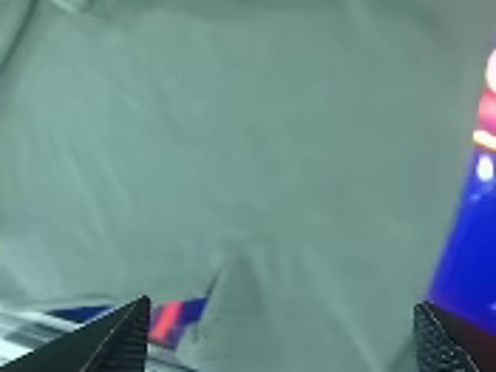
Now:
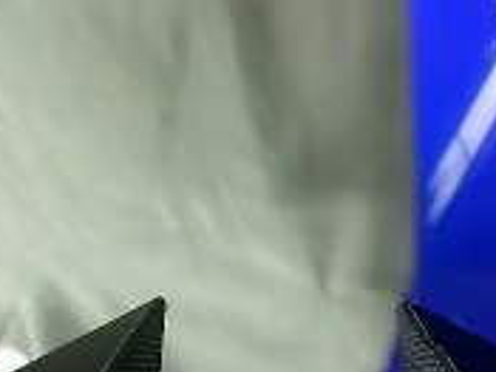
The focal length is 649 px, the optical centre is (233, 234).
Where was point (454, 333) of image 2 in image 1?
on the gripper
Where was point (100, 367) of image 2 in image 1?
on the gripper
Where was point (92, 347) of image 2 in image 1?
on the gripper
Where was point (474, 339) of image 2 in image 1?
on the gripper
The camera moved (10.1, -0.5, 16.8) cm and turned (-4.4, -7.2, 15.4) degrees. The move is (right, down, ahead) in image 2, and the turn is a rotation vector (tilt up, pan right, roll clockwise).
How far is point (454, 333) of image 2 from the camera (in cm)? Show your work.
Same point in image 1: it moves with the camera, so can't triangulate
Estimated depth ≈ 15.0 cm
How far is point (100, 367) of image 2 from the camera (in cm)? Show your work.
Same point in image 1: it moves with the camera, so can't triangulate
Estimated depth ≈ 13.3 cm
